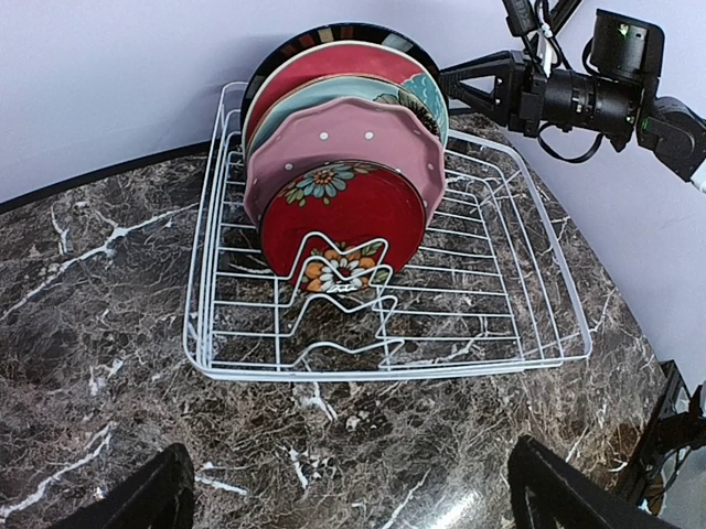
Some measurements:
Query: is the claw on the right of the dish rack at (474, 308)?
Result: No.
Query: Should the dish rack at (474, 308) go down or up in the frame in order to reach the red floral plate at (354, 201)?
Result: Up.
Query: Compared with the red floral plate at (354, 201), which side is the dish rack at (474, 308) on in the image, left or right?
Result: Right.
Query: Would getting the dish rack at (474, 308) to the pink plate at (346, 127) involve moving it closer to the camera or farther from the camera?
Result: Closer.
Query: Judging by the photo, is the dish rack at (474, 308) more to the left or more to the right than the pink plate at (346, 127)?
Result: Right.
